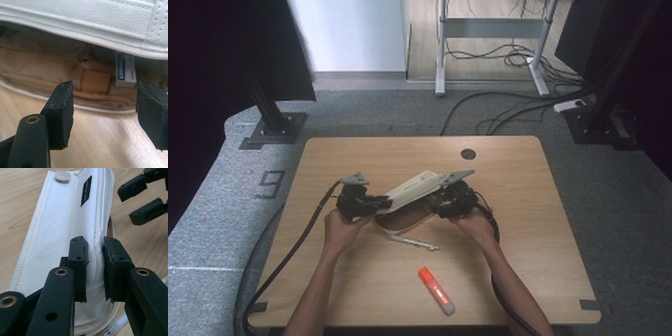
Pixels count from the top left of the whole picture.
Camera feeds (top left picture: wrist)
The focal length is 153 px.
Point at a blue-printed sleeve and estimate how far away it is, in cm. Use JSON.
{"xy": [125, 70], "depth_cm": 15.8}
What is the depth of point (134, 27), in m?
0.10
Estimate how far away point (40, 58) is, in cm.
18.2
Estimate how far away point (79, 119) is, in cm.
14.9
